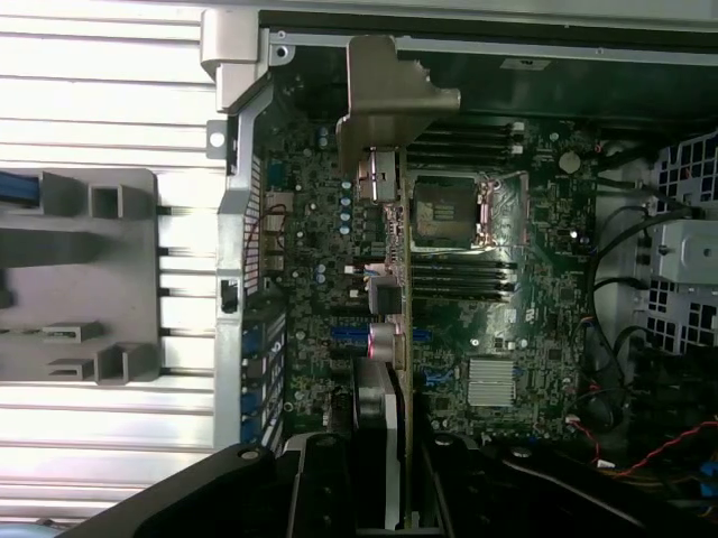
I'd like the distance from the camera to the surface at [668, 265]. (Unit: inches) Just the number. 13.1
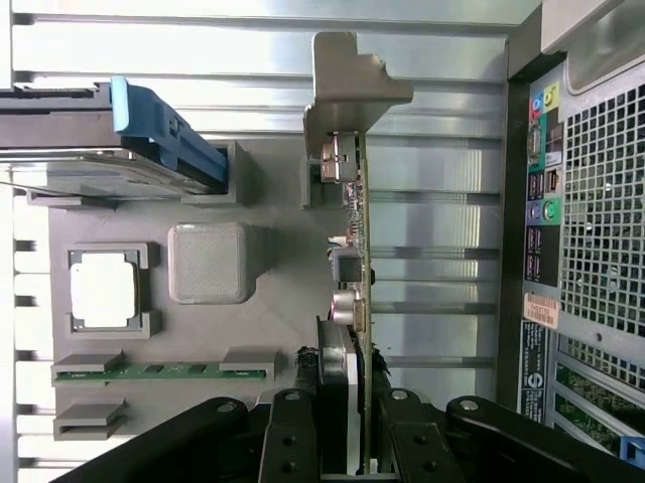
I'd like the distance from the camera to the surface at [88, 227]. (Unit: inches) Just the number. 10.8
